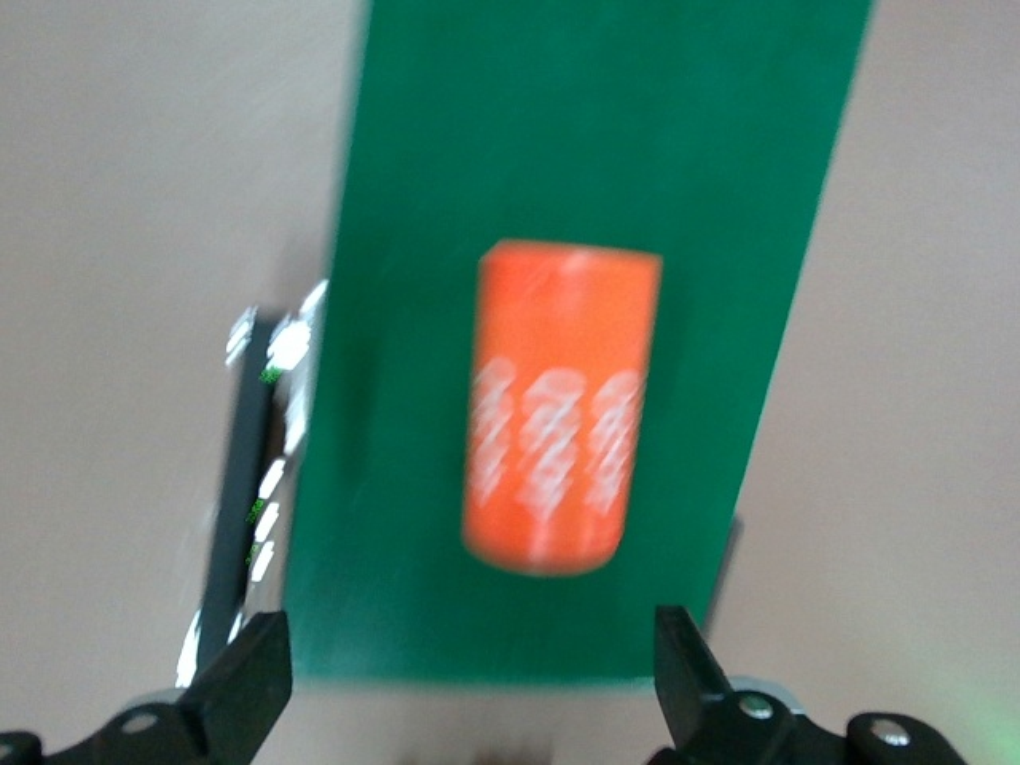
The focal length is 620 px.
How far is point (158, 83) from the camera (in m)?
0.214
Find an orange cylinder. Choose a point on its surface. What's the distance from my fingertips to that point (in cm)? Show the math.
Where the fingertips would meet: at (476, 623), depth: about 16.4 cm
Orange cylinder: at (558, 407), depth: about 16.9 cm
Ahead = object depth - fingertip depth = 16.9 - 16.4 = 0.5 cm
Right of the fingertips: about 2.2 cm
Down from the fingertips: about -5.7 cm
Straight-line distance = sqrt(ahead^2 + right^2 + down^2) = sqrt(0.5^2 + 2.2^2 + (-5.7)^2) = 6.1 cm
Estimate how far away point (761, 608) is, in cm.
32.0
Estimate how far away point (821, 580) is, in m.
0.324
